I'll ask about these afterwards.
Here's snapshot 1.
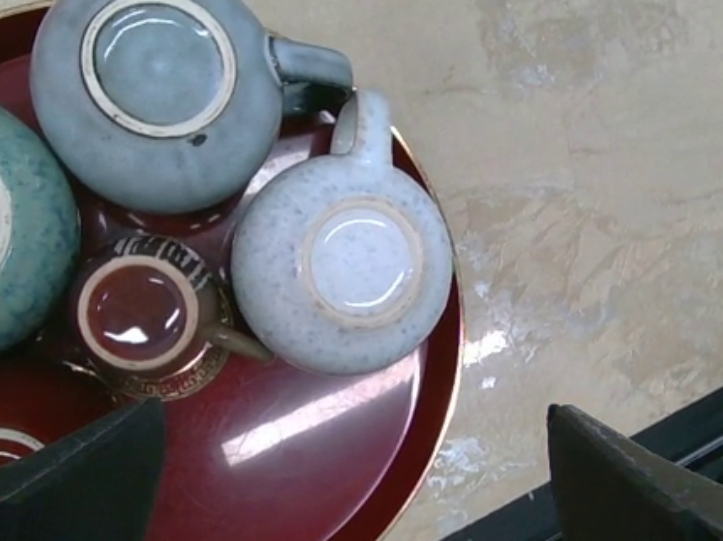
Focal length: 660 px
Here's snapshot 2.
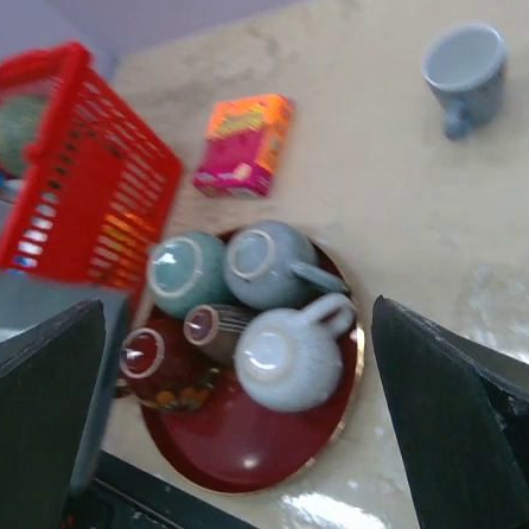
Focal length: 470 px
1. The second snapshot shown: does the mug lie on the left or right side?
right
